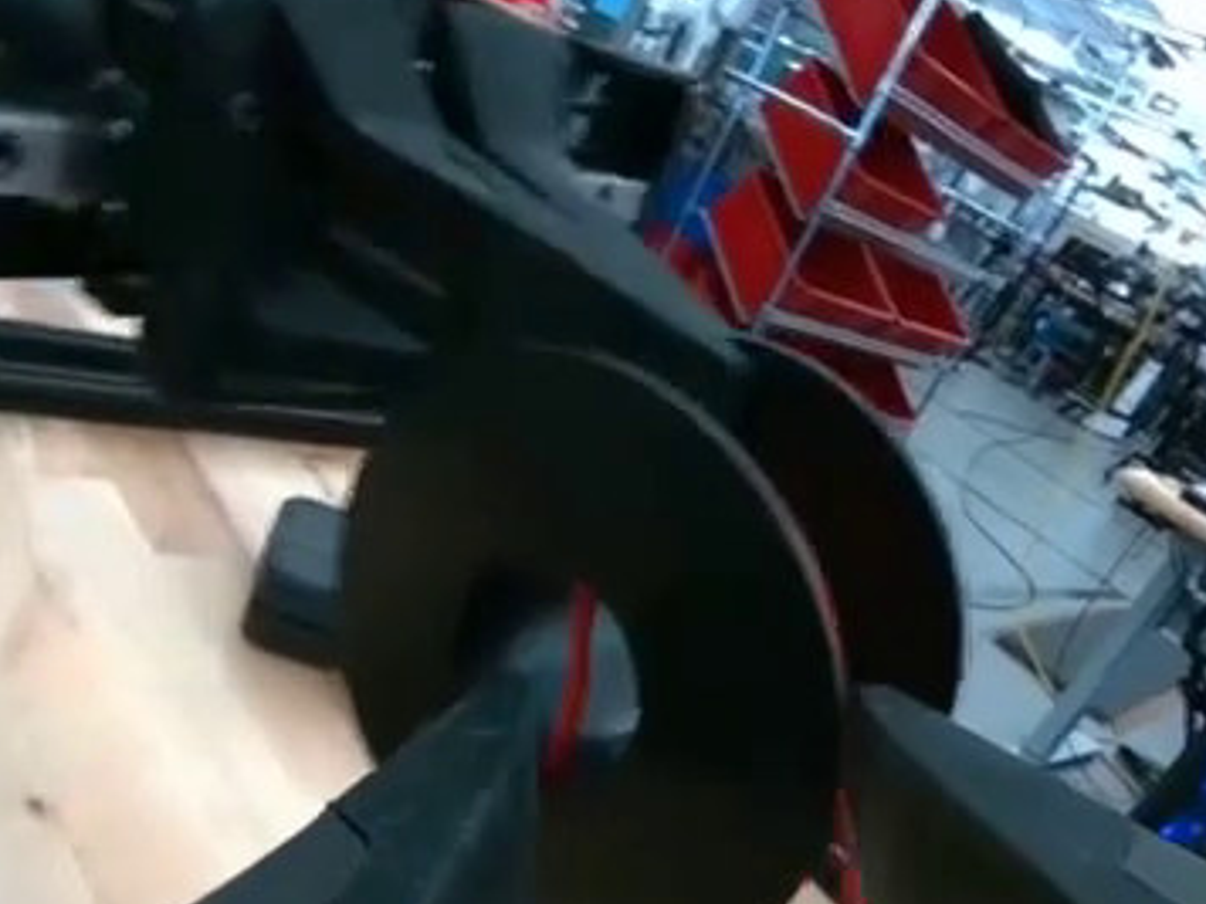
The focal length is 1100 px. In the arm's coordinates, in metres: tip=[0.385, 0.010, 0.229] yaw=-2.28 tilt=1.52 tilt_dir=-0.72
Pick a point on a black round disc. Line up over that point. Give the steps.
Black round disc: pixel (641, 655)
Going straight down, the gripper lands at: (700, 722)
Offset right in the picture ≈ -0.008 m
Offset up in the picture ≈ 0.001 m
Picture right, in the arm's axes = (cos(yaw), sin(yaw)) = (cos(-2.28), sin(-2.28)) = (-0.651, -0.759)
Picture up, in the arm's axes = (-sin(yaw), cos(yaw)) = (0.759, -0.651)
Move = offset right × picture right + offset up × picture up = -0.008 × (-0.651, -0.759) + 0.001 × (0.759, -0.651) = (0.006, 0.005) m
Target = tip + move = (0.385, 0.010) + (0.006, 0.005) = (0.391, 0.015) m
Length of the move = √(0.006² + 0.005²) = 0.008 m
Lined up to begin with (within 0.02 m)? 0.008 < 0.02, so yes
